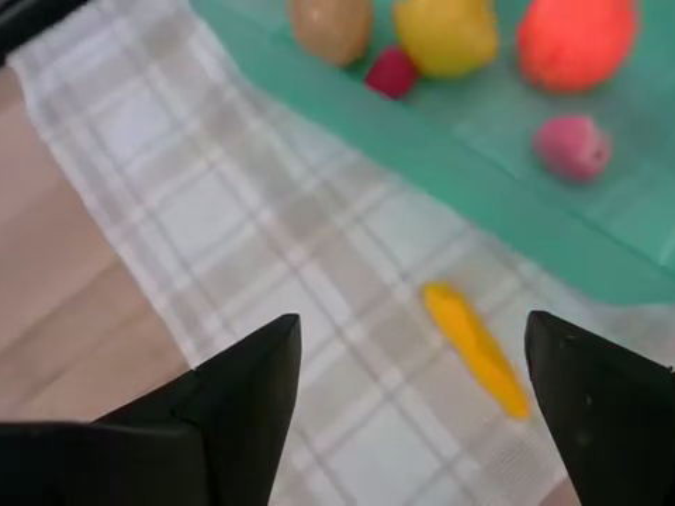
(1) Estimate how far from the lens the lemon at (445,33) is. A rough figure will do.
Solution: Its depth is about 20 cm.
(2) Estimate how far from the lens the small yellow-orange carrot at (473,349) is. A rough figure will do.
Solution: Its depth is about 18 cm.
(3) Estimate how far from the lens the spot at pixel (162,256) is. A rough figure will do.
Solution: Its depth is about 21 cm.
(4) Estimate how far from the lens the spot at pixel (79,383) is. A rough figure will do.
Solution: Its depth is about 20 cm.
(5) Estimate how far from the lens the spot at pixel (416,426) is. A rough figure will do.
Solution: Its depth is about 18 cm.
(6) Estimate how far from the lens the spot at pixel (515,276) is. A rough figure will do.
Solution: Its depth is about 20 cm.
